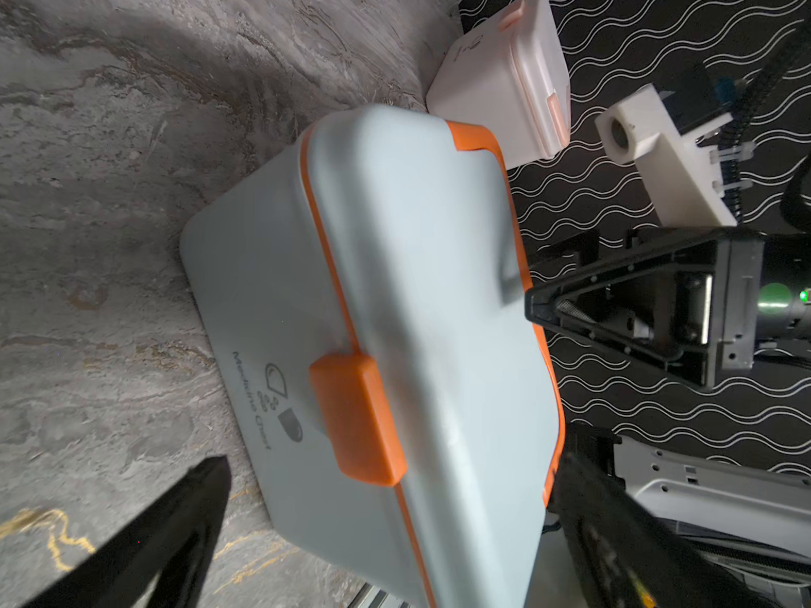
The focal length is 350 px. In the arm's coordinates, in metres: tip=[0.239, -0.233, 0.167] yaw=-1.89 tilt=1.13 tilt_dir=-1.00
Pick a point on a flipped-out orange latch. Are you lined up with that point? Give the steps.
Flipped-out orange latch: pixel (347, 383)
Where the gripper would land, going straight down: (164, 441)
Error right in the image ~ 0.015 m
Error up in the image ~ 0.025 m
Image right, in the arm's axes = (cos(yaw), sin(yaw)) = (cos(-1.89), sin(-1.89)) = (-0.314, -0.949)
Image up, in the arm's axes = (-sin(yaw), cos(yaw)) = (0.949, -0.314)
Move = error right * image right + error up * image up = 0.015 * (-0.314, -0.949) + 0.025 * (0.949, -0.314) = (0.019, -0.022) m
Goal = tip + move = (0.239, -0.233) + (0.019, -0.022) = (0.258, -0.255) m
Distance to move = sqrt(0.019**2 + (-0.022)**2) = 0.029 m
Lined up (within 0.02 m)? 0.029 >= 0.02, so no
